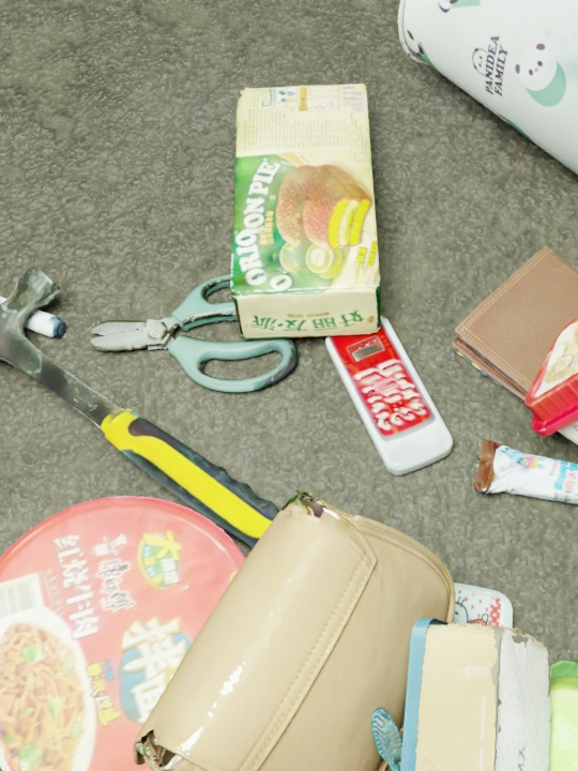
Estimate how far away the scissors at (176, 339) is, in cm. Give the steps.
Edge pixels: (91, 330), (297, 360)
Physical size across the view: about 16.7 cm
Size in pixels = sqrt((297 - 91)^2 + (360 - 330)^2) = 208 px
Focal length: about 980 px
Depth = focal length * physical size / size in pixels = 980 * 16.7 / 208 = 78.7 cm
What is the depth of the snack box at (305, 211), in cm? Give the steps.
Edge pixels: (297, 86), (307, 337)
Physical size across the view: about 20.9 cm
Size in pixels = sqrt((307 - 297)^2 + (337 - 86)^2) = 251 px
Depth = focal length * physical size / size in pixels = 980 * 20.9 / 251 = 81.6 cm
